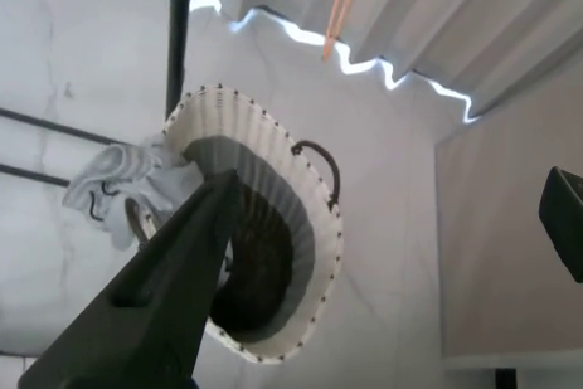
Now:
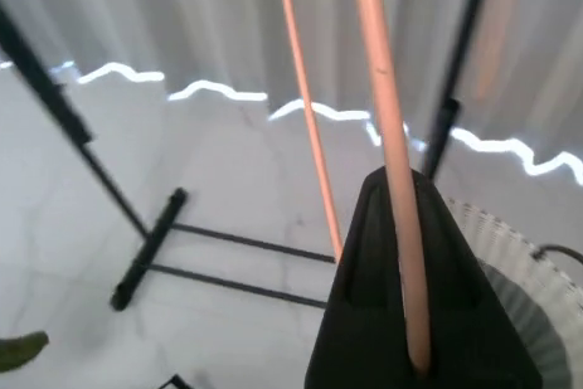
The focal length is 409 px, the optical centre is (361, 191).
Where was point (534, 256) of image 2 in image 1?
[292, 149]
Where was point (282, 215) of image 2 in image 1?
[44, 82]
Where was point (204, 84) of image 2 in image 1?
out of view
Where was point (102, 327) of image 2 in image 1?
out of view
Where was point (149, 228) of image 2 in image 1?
out of view
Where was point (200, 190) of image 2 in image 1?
out of view
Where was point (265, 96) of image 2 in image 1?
out of view
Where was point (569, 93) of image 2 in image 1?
out of view
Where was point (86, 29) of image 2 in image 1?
out of view
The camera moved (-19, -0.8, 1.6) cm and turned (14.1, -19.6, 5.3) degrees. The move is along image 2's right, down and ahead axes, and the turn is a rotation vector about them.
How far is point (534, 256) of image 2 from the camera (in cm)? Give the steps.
In image 1: (292, 149)
Lens distortion: small
With the camera's turn undone = (292, 149) rotated by (-14.1, 19.6, -5.3) degrees = (435, 251)
Disparity in x = 435 - 534 = -99 px
Pixels from centre = 435 - 361 = 74 px
Depth = (focal length * move right - pixels from centre * move ahead) / disparity = (409 * (-19) - 74 * 1.6) / (-99) = (-7771 - 118.4) / (-99) = -7889.4 / (-99) = 79.7 cm
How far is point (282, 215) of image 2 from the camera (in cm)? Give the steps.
In image 1: (44, 82)
Lens distortion: too large to triangulate
Estimated depth: about 132.3 cm
